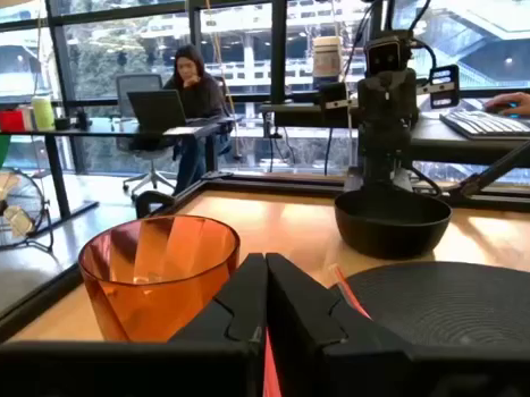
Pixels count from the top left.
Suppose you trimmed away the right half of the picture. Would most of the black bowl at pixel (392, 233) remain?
No.
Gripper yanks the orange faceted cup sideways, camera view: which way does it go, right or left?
Right.
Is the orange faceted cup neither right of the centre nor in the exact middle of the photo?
Yes.
